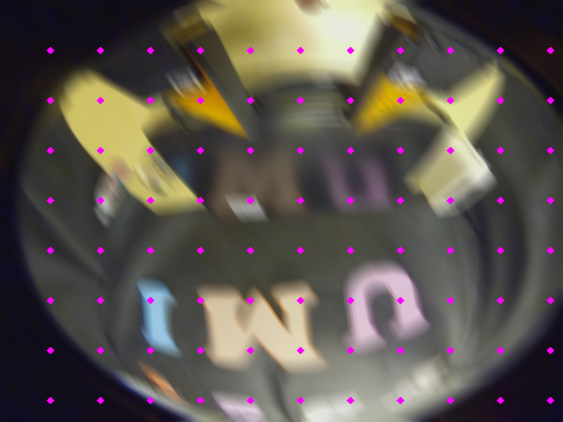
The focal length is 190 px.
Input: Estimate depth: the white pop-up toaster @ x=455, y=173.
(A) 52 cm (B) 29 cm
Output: B
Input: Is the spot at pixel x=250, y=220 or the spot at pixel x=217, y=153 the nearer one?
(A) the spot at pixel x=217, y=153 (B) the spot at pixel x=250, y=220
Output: A
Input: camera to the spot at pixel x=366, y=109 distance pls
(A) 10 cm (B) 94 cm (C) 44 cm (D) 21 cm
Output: A
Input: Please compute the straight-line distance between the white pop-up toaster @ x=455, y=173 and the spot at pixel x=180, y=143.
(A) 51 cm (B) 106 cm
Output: A
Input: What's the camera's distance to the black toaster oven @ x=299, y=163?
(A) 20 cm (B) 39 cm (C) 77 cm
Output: A
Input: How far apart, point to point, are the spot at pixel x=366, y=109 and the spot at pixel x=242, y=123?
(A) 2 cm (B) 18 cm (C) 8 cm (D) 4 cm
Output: C
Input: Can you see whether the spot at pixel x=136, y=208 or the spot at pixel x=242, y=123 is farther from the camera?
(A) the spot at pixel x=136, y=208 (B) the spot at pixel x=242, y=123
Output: A
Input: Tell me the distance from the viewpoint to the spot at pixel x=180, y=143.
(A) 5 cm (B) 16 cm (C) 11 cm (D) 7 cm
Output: B
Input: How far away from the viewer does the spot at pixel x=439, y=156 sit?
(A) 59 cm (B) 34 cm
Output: B
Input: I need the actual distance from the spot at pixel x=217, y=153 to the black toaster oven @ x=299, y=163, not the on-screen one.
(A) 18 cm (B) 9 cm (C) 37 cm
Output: B
